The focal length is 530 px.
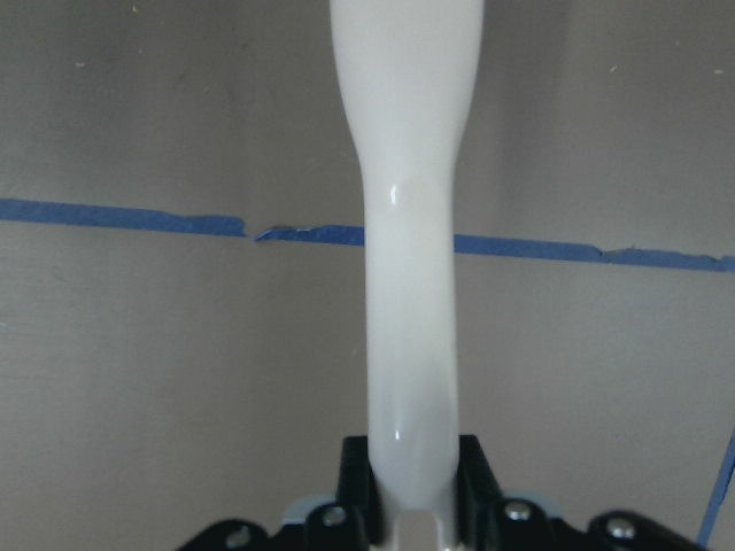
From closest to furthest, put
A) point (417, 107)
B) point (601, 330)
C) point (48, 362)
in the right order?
point (417, 107) < point (48, 362) < point (601, 330)

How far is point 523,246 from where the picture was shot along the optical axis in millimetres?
283

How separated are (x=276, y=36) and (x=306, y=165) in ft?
0.190

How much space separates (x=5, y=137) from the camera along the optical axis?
232 millimetres

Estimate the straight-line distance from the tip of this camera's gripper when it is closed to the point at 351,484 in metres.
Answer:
0.036

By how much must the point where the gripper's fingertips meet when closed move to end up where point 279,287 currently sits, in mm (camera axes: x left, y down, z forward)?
(57, -53, 110)

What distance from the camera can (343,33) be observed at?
141mm

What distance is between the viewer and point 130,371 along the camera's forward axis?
272 millimetres

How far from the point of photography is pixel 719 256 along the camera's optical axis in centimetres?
30.3

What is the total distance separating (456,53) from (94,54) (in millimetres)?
170

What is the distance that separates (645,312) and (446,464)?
21.9 cm

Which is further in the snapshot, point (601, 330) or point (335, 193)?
point (601, 330)

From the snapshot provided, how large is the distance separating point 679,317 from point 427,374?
0.239 m

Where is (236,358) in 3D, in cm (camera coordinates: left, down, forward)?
(6.9, 4.2, 27.8)

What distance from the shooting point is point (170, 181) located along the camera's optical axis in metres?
0.248

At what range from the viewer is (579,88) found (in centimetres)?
26.3

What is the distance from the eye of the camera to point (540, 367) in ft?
1.006

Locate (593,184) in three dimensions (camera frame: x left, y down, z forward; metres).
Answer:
(-0.117, -0.049, 0.279)

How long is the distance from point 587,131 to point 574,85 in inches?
0.94

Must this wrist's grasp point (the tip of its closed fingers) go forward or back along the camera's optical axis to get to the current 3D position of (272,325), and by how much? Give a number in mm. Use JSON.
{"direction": "forward", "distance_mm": 115}

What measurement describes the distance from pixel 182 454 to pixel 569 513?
0.798ft

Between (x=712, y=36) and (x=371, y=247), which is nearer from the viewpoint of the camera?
(x=371, y=247)

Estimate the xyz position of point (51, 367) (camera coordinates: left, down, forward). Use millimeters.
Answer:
(158, 45, 265)

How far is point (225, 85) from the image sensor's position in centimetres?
23.9

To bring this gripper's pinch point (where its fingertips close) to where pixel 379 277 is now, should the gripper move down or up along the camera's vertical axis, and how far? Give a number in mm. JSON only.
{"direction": "up", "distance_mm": 58}

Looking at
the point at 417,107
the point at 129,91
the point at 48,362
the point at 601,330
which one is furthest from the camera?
the point at 601,330

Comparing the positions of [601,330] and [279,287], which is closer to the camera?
[279,287]
